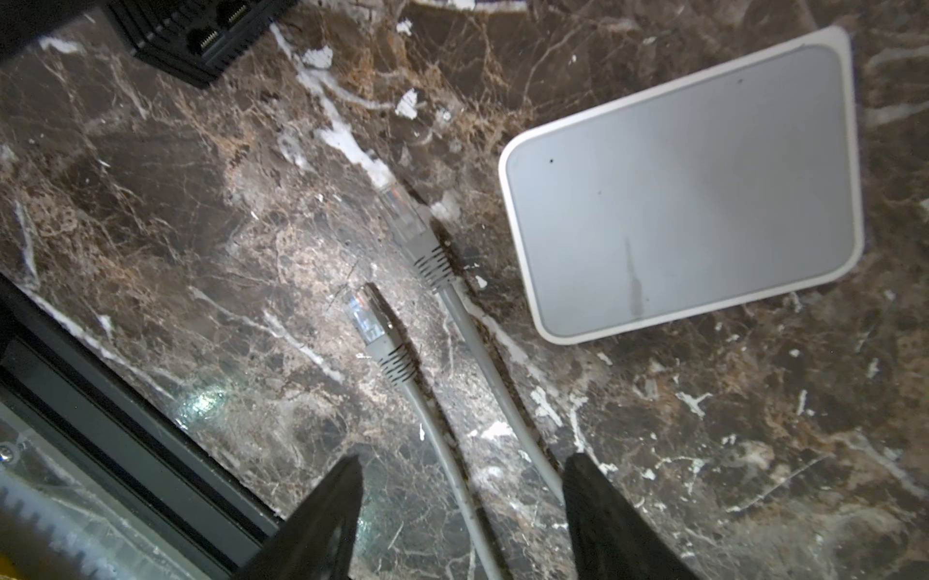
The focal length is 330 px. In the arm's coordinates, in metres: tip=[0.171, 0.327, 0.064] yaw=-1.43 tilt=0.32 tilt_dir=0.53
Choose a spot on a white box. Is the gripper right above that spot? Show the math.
White box: pixel (679, 201)
Going straight down, the gripper lands at: (475, 384)
Error right in the picture ≈ 0.068 m
Error up in the picture ≈ 0.073 m
Picture right, in the arm's axes = (cos(yaw), sin(yaw)) = (cos(-1.43), sin(-1.43)) = (0.140, -0.990)
Picture up, in the arm's axes = (-sin(yaw), cos(yaw)) = (0.990, 0.140)
Move = error right × picture right + error up × picture up = 0.068 × (0.140, -0.990) + 0.073 × (0.990, 0.140) = (0.082, -0.057) m
Goal = tip + move = (0.171, 0.327) + (0.082, -0.057) = (0.253, 0.270) m
Distance to move = √(0.082² + (-0.057)²) = 0.100 m
Lined up (within 0.02 m)? 0.100 ≥ 0.02, so no
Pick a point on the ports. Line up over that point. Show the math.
Ports: pixel (211, 35)
Going straight down, the gripper lands at: (475, 384)
Error right in the picture ≈ -0.097 m
Error up in the picture ≈ 0.131 m
Picture right, in the arm's axes = (cos(yaw), sin(yaw)) = (cos(-1.43), sin(-1.43)) = (0.140, -0.990)
Picture up, in the arm's axes = (-sin(yaw), cos(yaw)) = (0.990, 0.140)
Move = error right × picture right + error up × picture up = -0.097 × (0.140, -0.990) + 0.131 × (0.990, 0.140) = (0.116, 0.114) m
Goal = tip + move = (0.171, 0.327) + (0.116, 0.114) = (0.287, 0.441) m
Distance to move = √(0.116² + 0.114²) = 0.163 m
Lined up already (within 0.02 m)? 0.163 ≥ 0.02, so no
